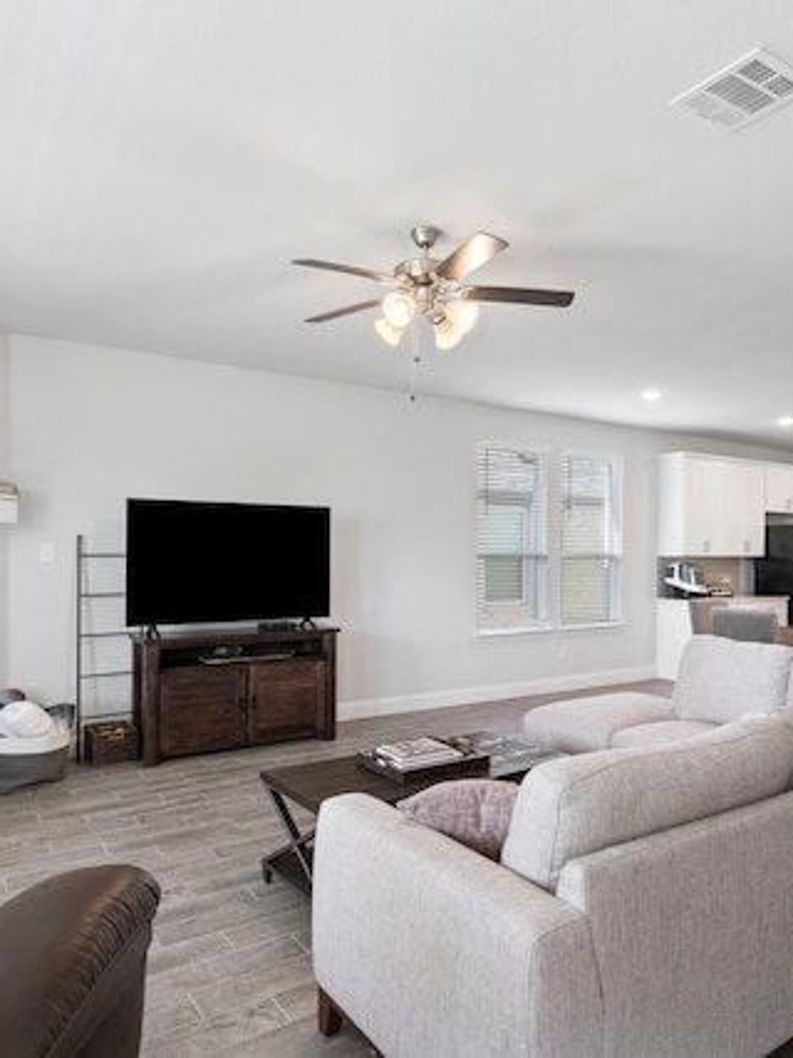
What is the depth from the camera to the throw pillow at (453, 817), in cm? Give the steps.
Edge pixels: (396, 806), (514, 806)
True span parallel to the image plane ≈ 29.0 cm
Apparent span = 514 − 396 = 118 px
Focal length ≈ 760 px
Distance = focal length × true span / apparent span = 760 × 29.0 / 118 = 186.8 cm
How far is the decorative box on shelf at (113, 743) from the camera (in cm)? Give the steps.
Edge pixels: (82, 743), (139, 743)
True span parallel to the image plane ≈ 33.6 cm
Apparent span = 139 − 82 = 57 px
Distance = focal length × true span / apparent span = 760 × 33.6 / 57 = 448.0 cm
